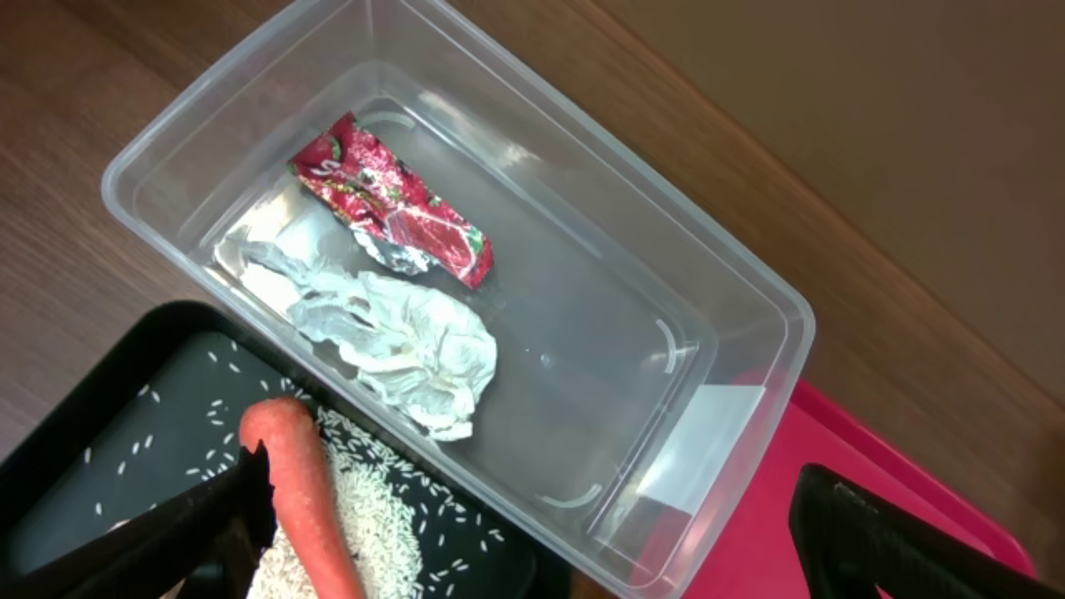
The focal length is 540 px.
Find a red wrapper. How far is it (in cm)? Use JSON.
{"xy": [391, 212], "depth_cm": 34.3}
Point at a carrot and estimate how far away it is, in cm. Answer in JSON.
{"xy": [308, 498], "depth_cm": 28.2}
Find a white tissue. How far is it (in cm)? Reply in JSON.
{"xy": [396, 338], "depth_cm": 31.0}
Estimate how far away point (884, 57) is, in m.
0.342
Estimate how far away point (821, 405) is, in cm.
39.4
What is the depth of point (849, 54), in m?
0.352
